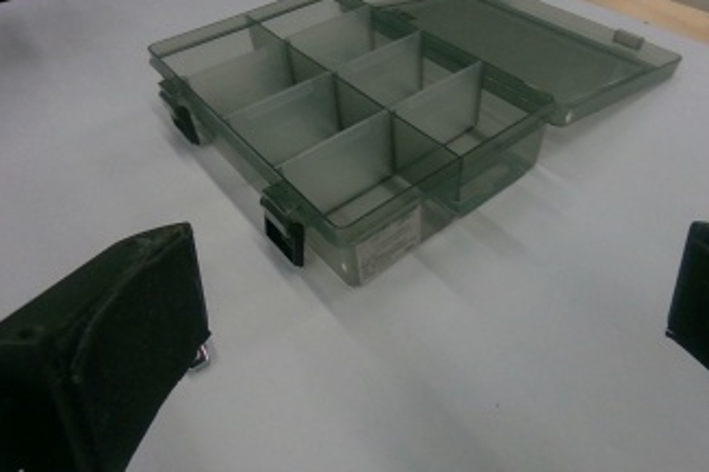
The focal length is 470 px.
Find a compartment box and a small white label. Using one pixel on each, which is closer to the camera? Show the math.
Compartment box: at (361, 100), depth ≈ 23.8 cm
Small white label: at (382, 250), depth ≈ 20.2 cm
Depths: 20.2 < 23.8
Closer to the camera: small white label
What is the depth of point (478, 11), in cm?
37.1
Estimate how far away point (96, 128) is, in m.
0.292
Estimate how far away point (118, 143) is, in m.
0.282
